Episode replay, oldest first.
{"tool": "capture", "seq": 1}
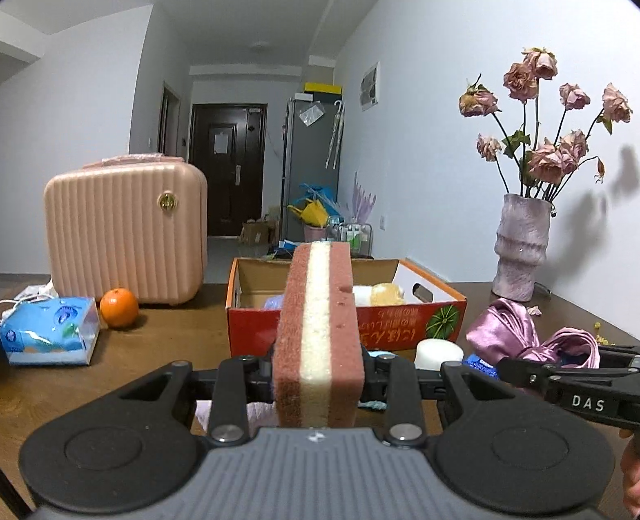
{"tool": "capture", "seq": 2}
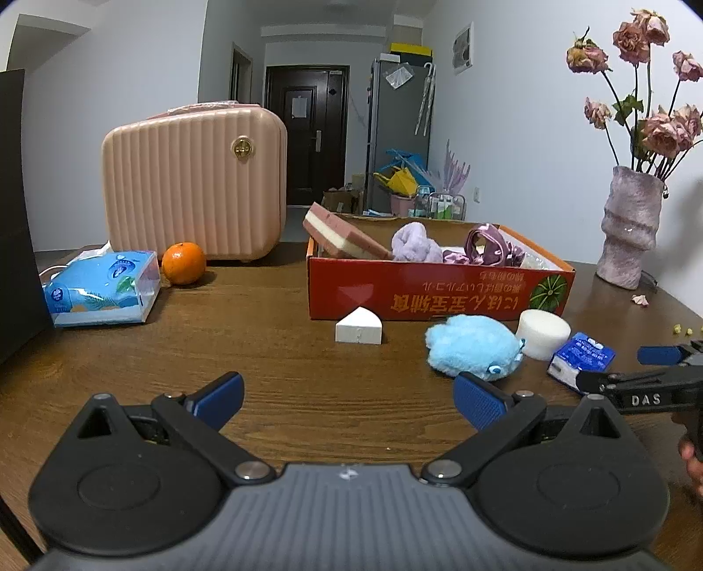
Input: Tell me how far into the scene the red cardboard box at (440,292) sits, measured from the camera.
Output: The depth is 0.344 meters.
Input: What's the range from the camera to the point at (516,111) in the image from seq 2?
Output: I'd say 1.260 meters.
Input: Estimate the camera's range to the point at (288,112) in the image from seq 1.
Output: Roughly 2.856 meters from the viewpoint.
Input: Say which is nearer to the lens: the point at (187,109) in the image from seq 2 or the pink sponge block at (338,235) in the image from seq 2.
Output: the pink sponge block at (338,235) in the image from seq 2
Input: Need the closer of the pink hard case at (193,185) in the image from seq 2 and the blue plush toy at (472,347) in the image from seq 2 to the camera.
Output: Looks like the blue plush toy.
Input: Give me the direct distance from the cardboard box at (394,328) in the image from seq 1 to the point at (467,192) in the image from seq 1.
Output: 0.976 meters or so.
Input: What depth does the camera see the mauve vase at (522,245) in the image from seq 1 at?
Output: That's 0.573 meters.
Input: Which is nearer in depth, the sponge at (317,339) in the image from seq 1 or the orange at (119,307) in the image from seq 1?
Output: The sponge is closest.
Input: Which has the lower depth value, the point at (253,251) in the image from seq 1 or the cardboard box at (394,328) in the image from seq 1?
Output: The cardboard box at (394,328) in the image from seq 1 is the nearer one.
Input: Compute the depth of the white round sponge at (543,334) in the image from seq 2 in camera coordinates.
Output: Roughly 0.287 meters from the viewpoint.
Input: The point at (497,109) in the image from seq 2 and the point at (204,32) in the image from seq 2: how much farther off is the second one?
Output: About 0.419 meters.
